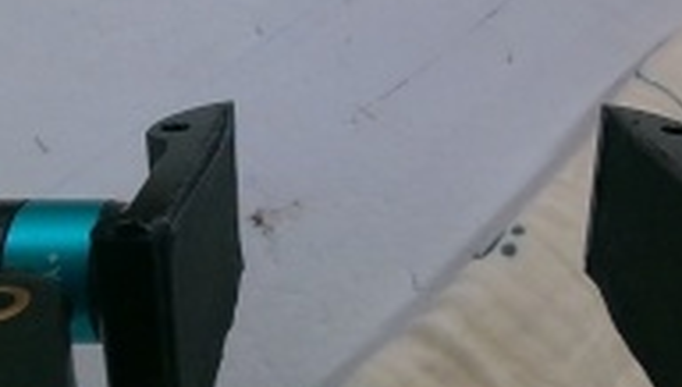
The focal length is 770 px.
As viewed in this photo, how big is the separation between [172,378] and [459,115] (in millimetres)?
143

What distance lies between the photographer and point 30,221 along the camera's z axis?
0.08 metres

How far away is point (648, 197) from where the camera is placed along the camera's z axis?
0.09m

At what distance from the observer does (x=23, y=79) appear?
0.651 feet

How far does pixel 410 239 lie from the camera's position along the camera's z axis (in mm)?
187

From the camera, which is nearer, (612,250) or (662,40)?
(612,250)

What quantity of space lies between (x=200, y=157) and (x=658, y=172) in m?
0.05

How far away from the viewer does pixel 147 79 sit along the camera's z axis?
0.664 ft

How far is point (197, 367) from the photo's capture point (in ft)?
0.28

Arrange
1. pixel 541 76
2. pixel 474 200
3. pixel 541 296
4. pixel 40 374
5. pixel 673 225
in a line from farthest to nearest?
pixel 541 76 > pixel 474 200 > pixel 541 296 > pixel 673 225 > pixel 40 374

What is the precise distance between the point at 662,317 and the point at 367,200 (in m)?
0.11

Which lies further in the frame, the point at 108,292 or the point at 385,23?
the point at 385,23

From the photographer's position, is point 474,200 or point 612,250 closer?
point 612,250

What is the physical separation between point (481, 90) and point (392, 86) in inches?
0.97

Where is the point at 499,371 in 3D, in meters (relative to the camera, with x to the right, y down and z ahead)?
(0.031, 0.034, 0.153)

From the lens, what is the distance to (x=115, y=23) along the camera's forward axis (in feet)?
0.69

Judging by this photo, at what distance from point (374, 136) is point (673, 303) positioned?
0.12 meters

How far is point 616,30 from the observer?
22.7 cm

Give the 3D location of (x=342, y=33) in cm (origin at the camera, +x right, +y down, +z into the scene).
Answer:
(0.0, -4.6, 21.6)

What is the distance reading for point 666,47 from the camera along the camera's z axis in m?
0.20

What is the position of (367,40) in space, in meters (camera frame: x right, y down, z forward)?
(0.007, -0.043, 0.216)

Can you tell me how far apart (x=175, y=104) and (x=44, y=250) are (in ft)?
0.41

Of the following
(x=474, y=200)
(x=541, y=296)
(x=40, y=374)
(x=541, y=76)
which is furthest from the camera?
(x=541, y=76)
